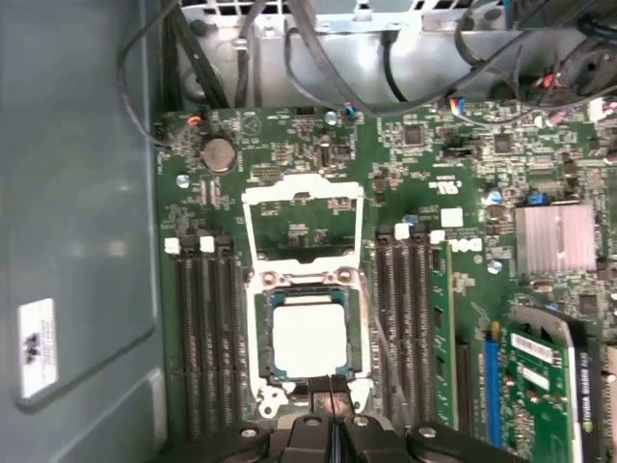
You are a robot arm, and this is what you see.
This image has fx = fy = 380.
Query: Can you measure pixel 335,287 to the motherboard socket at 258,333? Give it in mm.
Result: 55 millimeters
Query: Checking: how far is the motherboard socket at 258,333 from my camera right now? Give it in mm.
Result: 239 millimeters
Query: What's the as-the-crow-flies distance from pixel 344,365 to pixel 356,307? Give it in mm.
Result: 36 millimeters
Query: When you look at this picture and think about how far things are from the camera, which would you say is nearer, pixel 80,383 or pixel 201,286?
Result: pixel 80,383
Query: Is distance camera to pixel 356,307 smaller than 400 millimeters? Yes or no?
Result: yes
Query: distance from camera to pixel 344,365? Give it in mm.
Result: 234 millimeters
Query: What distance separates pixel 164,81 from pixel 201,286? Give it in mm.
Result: 138 millimeters
